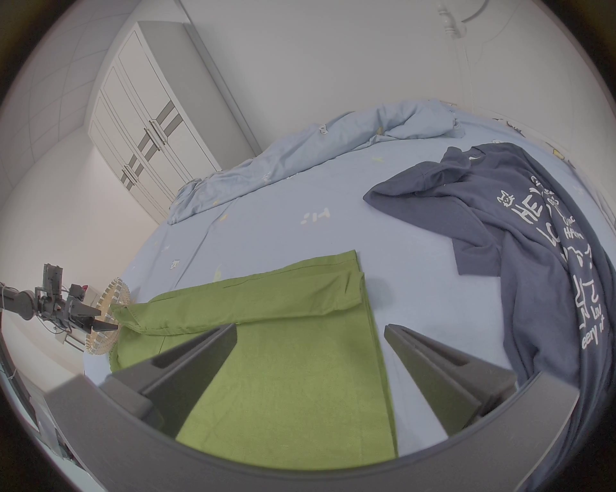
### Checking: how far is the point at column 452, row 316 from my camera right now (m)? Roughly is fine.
0.11 meters

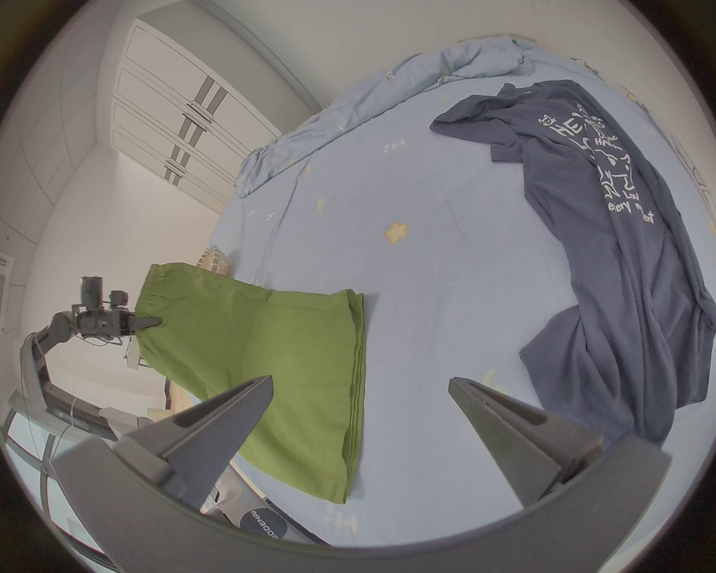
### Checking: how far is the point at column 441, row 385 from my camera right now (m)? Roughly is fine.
0.17 meters

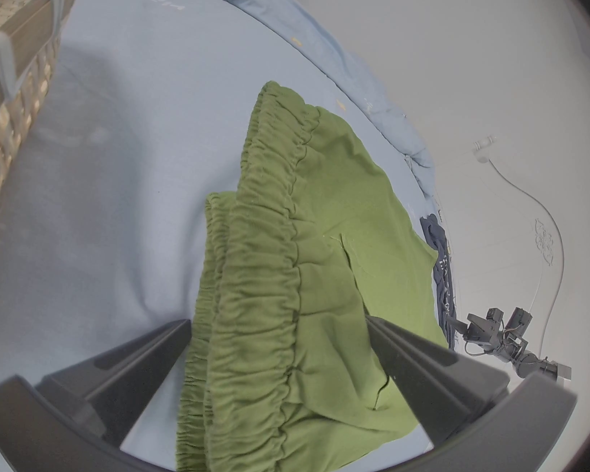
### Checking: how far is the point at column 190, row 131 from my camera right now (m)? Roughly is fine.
0.09 meters

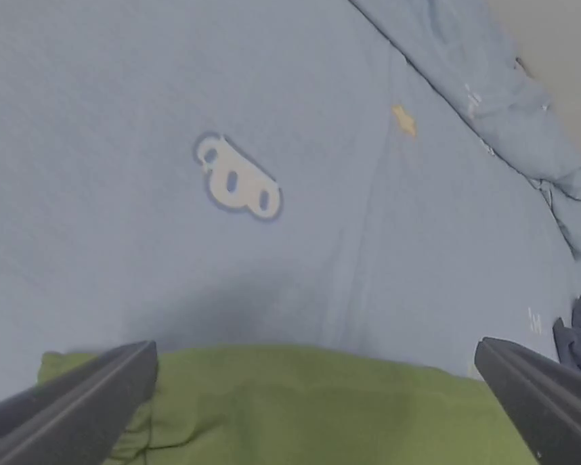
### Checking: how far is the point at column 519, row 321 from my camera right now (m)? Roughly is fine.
0.35 meters

